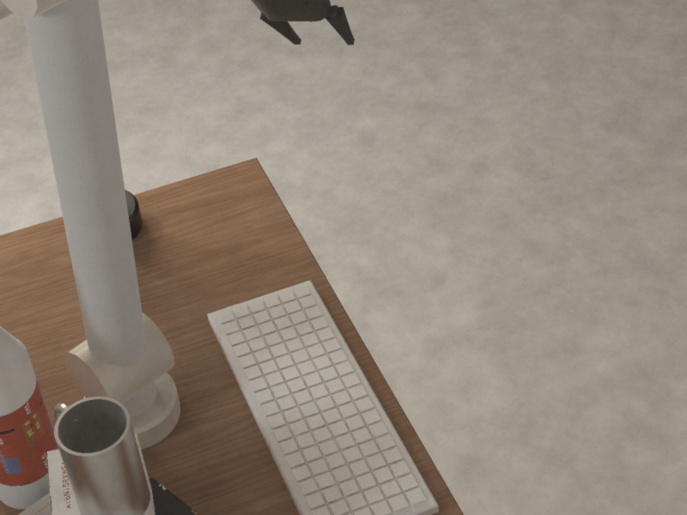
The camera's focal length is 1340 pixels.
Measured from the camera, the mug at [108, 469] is 3.7 feet away.
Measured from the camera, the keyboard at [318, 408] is 4.8 feet away.
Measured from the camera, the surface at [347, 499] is 4.5 feet away.
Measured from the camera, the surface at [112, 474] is 3.8 feet away.
